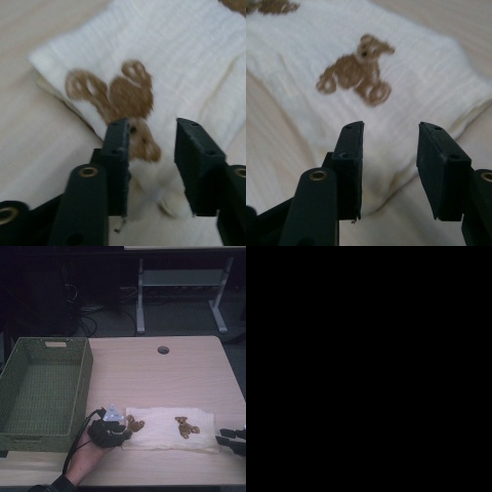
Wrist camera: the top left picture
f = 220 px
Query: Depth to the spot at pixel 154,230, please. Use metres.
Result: ~0.127 metres
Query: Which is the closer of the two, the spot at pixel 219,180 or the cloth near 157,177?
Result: the spot at pixel 219,180
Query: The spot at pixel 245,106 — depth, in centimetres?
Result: ~16.4 centimetres
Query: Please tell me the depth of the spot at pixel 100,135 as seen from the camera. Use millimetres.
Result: ~146 millimetres
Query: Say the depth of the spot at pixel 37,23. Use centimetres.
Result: ~18.7 centimetres
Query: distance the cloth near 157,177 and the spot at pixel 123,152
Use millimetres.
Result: ~69 millimetres
